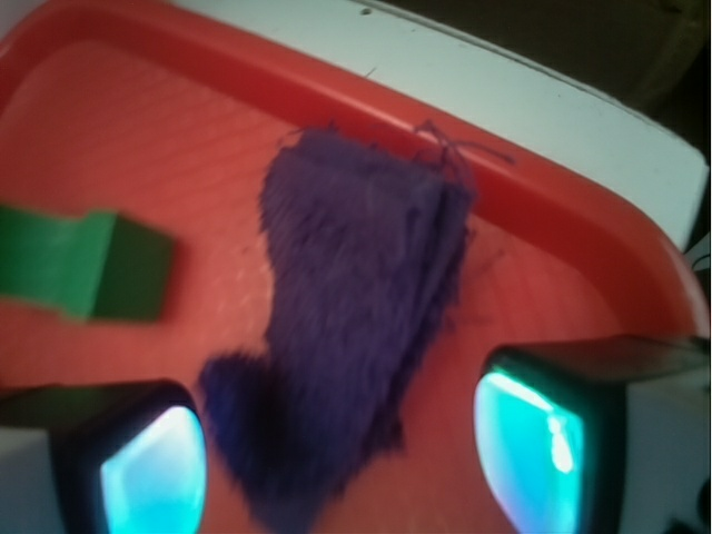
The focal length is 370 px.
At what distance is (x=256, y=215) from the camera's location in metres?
0.122

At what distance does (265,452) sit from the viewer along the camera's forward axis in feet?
0.333

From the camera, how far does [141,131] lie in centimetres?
13.5

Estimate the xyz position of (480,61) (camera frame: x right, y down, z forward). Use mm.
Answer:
(48, -71, 120)

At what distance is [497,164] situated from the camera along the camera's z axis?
0.331ft

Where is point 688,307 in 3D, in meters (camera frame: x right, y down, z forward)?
(0.092, 0.009, 0.087)

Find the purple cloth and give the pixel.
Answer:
[356,323]

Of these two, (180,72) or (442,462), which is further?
(180,72)

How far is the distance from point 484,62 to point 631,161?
0.057 meters

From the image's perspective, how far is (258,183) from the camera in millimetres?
124

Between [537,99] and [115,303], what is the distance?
0.144m

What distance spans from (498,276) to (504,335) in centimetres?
1.7

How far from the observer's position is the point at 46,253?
0.112 metres

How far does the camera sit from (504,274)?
10.9 centimetres

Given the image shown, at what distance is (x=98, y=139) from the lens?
138mm

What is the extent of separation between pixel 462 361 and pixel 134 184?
0.128 meters
